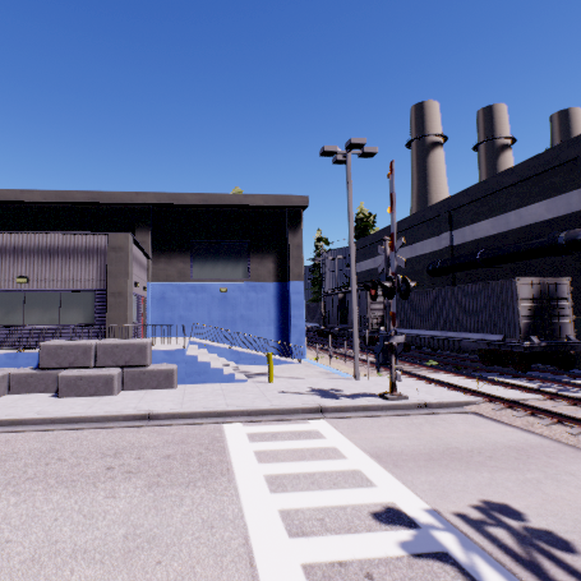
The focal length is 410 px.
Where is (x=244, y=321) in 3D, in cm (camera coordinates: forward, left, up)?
(2681, 314, -199)

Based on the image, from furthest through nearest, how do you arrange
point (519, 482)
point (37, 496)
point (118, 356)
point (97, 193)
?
point (97, 193), point (118, 356), point (519, 482), point (37, 496)

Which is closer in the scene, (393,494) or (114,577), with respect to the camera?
(114,577)

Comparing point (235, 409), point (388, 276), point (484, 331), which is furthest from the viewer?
point (484, 331)

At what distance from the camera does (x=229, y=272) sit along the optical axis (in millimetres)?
26917

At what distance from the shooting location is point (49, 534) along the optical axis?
5.41m

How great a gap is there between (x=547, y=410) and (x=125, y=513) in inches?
417

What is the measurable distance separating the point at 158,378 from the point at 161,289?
11.8 metres

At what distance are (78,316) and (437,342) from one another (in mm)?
18642

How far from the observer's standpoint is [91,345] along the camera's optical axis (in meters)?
14.5

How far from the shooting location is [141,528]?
5.69 metres

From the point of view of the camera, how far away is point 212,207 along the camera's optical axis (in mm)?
26580

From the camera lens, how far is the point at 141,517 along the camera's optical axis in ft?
19.6

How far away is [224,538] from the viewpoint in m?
5.54

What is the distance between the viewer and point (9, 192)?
905 inches

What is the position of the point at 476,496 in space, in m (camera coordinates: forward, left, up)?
(7.17, -2.97, -3.32)

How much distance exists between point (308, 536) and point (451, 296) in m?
19.1

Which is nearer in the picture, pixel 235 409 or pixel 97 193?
pixel 235 409

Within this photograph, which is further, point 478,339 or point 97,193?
point 97,193

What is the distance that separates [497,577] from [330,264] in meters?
55.1

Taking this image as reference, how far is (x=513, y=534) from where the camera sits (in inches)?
236

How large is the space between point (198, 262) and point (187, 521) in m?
21.7

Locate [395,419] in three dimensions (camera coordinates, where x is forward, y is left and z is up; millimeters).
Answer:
(12096, -2869, -3617)
